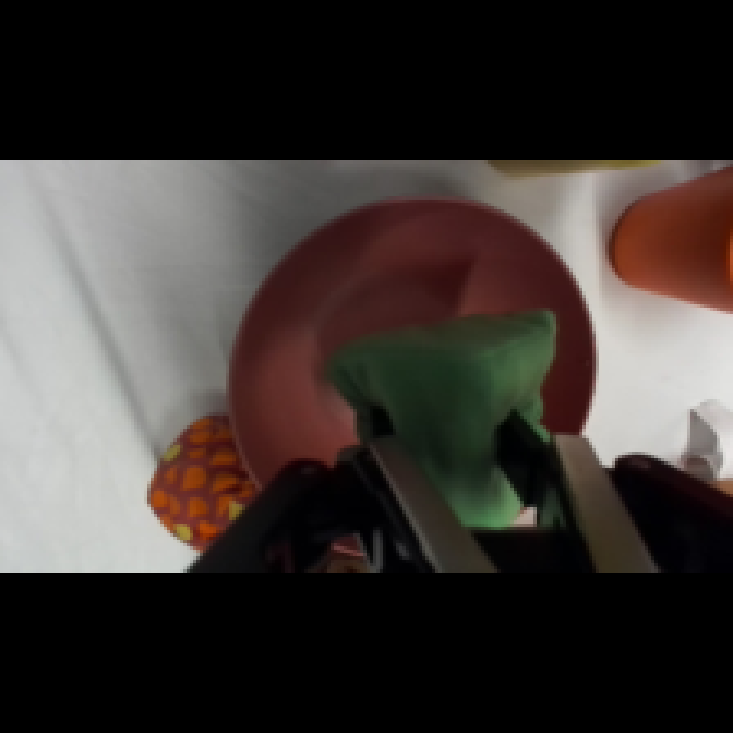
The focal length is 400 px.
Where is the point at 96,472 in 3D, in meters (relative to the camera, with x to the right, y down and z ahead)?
(-0.156, 0.058, 0.228)

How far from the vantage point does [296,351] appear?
0.217 meters

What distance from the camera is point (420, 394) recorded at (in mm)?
129

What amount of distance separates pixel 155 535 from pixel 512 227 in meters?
0.263

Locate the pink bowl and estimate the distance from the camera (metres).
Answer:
(276, 348), 0.201 metres

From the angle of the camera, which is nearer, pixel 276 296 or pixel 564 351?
pixel 276 296

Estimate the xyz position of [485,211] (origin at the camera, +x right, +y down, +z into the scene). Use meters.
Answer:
(0.049, -0.067, 0.165)

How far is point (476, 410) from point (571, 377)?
4.17 inches

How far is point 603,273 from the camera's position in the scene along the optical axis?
250 mm

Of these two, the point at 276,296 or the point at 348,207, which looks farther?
the point at 348,207

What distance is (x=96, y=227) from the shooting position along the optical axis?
0.649ft

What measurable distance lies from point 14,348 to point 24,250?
0.051 m

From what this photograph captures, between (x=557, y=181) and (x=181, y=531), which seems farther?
(x=557, y=181)

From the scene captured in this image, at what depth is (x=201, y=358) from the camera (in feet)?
0.727

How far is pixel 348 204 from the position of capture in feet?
0.704

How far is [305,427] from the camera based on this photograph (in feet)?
0.731

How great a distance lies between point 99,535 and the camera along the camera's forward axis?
0.779 ft

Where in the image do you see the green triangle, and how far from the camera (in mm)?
(459, 400), 125 mm

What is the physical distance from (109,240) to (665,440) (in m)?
0.379
